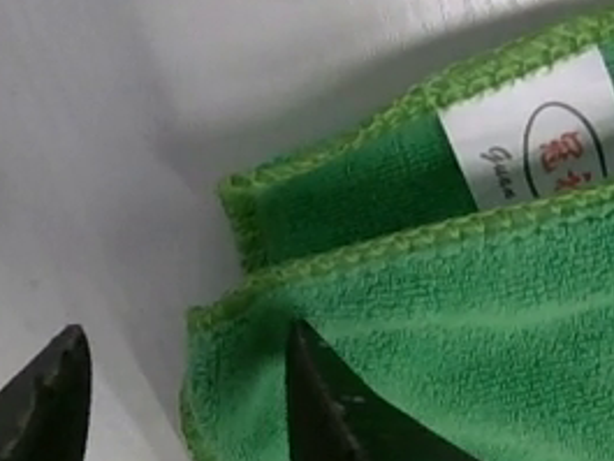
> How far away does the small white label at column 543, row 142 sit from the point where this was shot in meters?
0.142 m
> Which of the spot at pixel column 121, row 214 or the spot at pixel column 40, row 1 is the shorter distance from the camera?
the spot at pixel column 40, row 1
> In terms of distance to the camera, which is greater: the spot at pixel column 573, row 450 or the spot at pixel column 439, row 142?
the spot at pixel column 573, row 450
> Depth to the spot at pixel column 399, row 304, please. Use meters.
0.150 m
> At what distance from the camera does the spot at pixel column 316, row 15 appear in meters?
0.134 m
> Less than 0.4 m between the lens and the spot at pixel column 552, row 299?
yes
